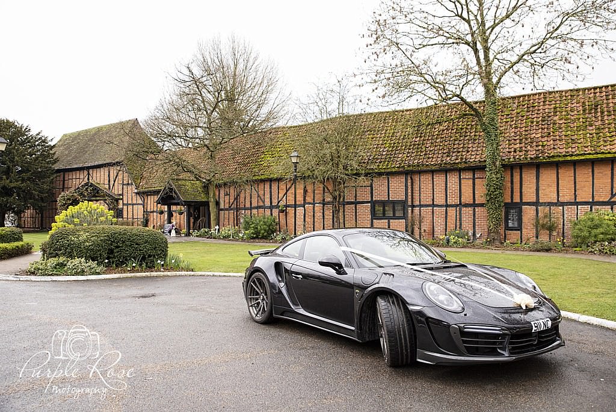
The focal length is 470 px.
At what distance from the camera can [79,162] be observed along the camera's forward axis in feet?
134

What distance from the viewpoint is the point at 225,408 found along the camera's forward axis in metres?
3.84

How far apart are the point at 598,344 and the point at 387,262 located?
2.73 metres

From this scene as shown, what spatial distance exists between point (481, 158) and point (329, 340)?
53.2 ft

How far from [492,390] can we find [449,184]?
686 inches

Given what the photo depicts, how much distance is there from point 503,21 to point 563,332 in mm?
15974

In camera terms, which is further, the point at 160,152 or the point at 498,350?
the point at 160,152

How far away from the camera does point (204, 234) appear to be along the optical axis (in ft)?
95.1

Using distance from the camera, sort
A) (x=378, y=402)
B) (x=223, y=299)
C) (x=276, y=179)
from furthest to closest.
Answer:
(x=276, y=179), (x=223, y=299), (x=378, y=402)

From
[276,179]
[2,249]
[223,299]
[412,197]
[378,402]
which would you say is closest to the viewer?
[378,402]

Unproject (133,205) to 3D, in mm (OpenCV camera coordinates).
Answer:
(-13433, -70, 36312)

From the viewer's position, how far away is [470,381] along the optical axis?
14.3 feet

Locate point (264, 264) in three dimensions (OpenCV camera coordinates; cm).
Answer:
(-61, 84, 670)

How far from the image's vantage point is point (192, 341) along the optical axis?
5.84 metres

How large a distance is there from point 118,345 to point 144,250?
7.62 meters

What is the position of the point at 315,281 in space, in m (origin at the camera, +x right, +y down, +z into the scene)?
(0.09, 0.92, 5.74)

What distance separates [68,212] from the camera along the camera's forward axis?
1659cm

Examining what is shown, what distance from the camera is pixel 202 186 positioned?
31203mm

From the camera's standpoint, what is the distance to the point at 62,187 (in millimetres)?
42125

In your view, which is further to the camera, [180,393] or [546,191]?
[546,191]

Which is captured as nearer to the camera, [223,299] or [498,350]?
[498,350]

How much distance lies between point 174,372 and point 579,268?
10935 millimetres

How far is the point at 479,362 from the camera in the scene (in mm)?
4137
